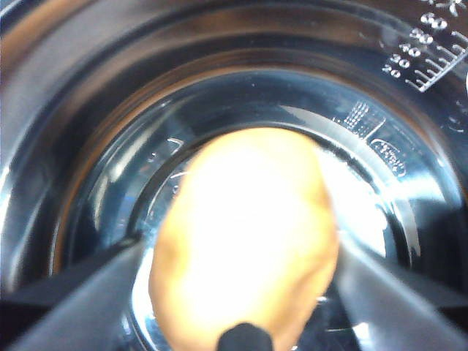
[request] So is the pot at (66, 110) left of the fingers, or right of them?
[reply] Left.
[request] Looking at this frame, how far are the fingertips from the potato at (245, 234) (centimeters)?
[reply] 5 centimeters.
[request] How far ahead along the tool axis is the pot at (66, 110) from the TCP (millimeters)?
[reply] 13 millimeters.
